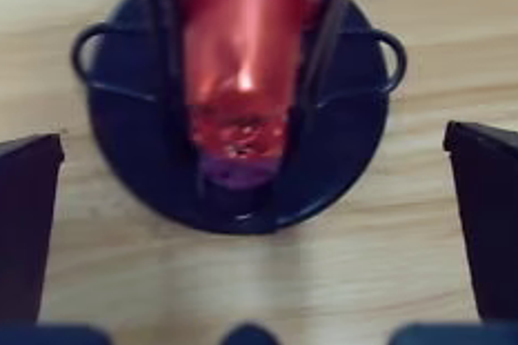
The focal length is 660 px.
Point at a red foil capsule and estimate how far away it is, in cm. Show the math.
Location: (245, 16)
Edge pixels: (185, 79), (296, 79)
Size in pixels = 296 − 185 = 111 px
True size ≈ 2.5 cm
Depth = focal length × true size / size in pixels = 660 × 2.5 / 111 = 14.9 cm
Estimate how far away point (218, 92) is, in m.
0.14
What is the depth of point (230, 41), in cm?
14.2
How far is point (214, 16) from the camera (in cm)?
14.4
